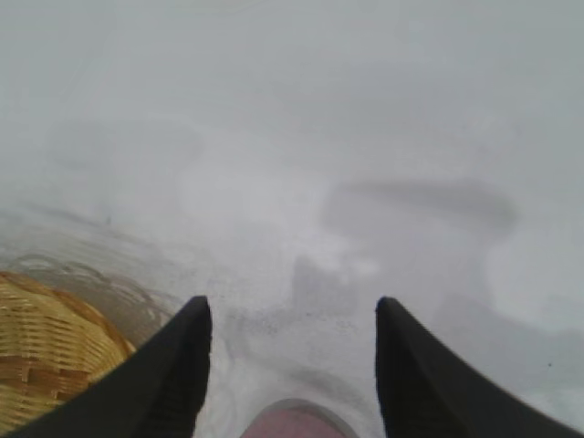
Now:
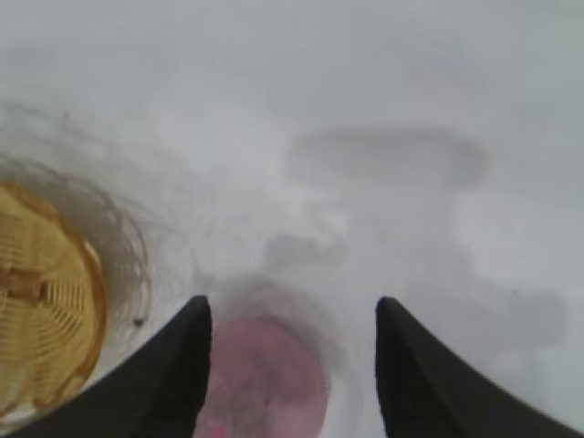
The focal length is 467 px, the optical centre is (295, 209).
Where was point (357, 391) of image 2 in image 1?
out of view
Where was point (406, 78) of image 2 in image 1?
[416, 164]
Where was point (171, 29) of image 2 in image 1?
[198, 137]
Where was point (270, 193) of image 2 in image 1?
[297, 280]
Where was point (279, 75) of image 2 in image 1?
[298, 170]
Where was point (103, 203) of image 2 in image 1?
[143, 300]
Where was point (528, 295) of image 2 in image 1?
out of view
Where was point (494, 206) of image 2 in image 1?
[517, 280]
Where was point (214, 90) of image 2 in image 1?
[240, 188]
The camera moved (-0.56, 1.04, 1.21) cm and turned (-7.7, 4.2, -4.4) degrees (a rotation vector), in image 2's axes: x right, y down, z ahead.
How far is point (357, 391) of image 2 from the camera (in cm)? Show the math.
In image 1: out of view, so can't triangulate
Estimated depth: about 21.0 cm
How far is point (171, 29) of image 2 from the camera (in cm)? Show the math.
In image 1: (198, 137)
Lens distortion: small
With the camera's turn undone = (198, 137) rotated by (7.7, -4.2, 4.4) degrees = (167, 60)
Parallax in y = 60 - 29 = 31 px
Pixels from centre = 60 - 209 = -149 px
Depth = (focal length * move down - pixels from centre * move ahead) / parallax = (467 * 1.04 - (-149) * 1.21) / 31 = (485.68 - (-180.29)) / 31 = 665.97 / 31 = 21.5 cm
